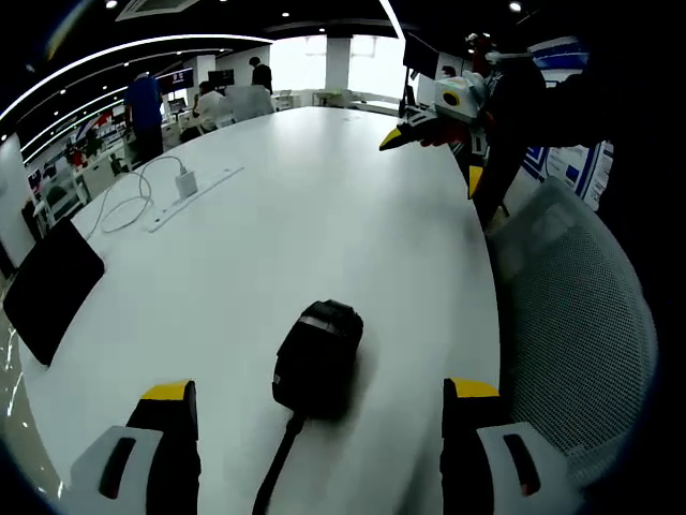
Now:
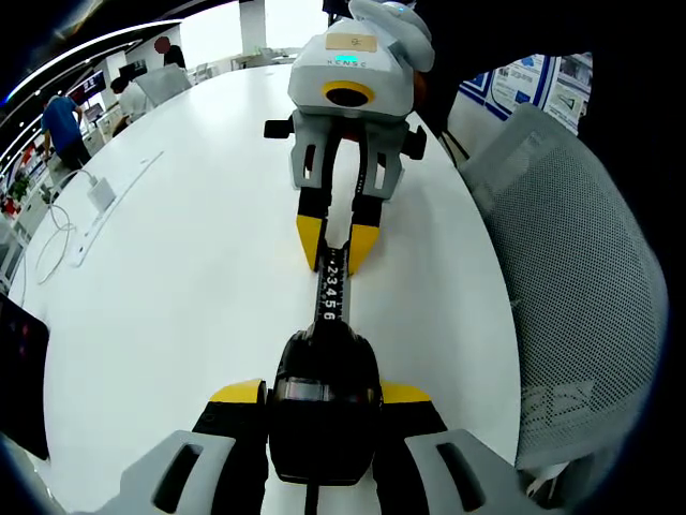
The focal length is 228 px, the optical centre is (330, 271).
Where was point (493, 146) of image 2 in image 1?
[521, 216]
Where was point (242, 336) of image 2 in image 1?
[285, 316]
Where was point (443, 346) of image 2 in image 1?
[434, 365]
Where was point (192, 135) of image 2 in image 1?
[273, 159]
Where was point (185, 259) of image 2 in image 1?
[255, 254]
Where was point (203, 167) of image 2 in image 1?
[280, 190]
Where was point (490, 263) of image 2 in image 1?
[494, 315]
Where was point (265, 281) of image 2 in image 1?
[312, 285]
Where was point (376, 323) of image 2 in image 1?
[385, 334]
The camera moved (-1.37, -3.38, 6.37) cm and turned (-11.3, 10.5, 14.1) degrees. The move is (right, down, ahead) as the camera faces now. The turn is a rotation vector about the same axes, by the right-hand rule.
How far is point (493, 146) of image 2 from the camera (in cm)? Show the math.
In image 1: (521, 216)
Lens distortion: too large to triangulate
Estimated depth ≈ 25.2 cm
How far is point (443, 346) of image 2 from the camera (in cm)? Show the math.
In image 1: (434, 365)
Lens distortion: too large to triangulate
Estimated depth ≈ 16.8 cm
